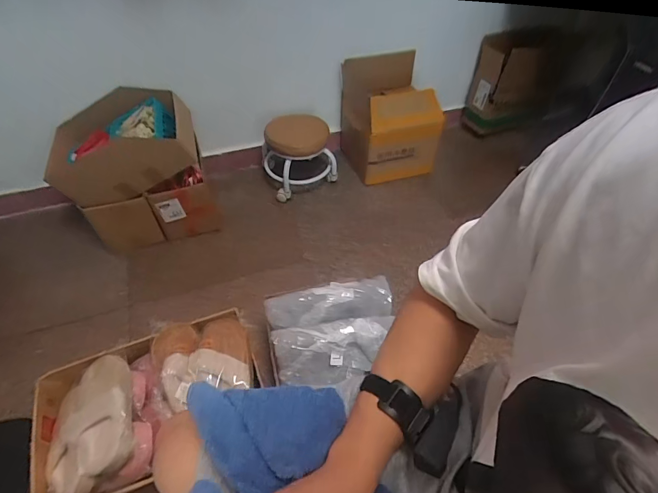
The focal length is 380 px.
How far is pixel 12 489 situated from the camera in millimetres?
895

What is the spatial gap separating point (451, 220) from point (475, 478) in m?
1.327

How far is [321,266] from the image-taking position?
1.421 metres

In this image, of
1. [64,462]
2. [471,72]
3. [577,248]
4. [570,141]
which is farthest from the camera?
[471,72]

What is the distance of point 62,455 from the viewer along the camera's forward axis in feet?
2.610

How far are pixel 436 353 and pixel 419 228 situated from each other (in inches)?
47.89

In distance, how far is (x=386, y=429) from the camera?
374mm

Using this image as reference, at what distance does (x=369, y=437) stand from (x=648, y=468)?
234mm

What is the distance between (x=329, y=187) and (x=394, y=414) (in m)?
1.480

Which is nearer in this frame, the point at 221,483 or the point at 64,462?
the point at 221,483

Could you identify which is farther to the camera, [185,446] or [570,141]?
[185,446]

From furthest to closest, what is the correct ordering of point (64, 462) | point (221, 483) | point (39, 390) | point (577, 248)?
point (39, 390), point (64, 462), point (221, 483), point (577, 248)

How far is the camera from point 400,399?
15.28 inches

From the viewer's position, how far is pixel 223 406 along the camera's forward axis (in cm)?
40.2

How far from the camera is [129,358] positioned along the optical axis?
965 mm

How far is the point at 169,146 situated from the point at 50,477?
3.062 ft

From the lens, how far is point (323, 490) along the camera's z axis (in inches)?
13.46

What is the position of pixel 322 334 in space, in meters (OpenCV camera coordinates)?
(-0.016, 0.221, 0.946)

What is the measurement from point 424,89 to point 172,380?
1568 mm

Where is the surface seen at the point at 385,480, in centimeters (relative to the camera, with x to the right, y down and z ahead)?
(6.1, 25.1, 40.4)

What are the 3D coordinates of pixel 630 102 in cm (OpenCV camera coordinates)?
(18.4, -8.8, 23.0)

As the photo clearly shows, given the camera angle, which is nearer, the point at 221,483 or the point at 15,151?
the point at 221,483

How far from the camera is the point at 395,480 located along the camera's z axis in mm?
403
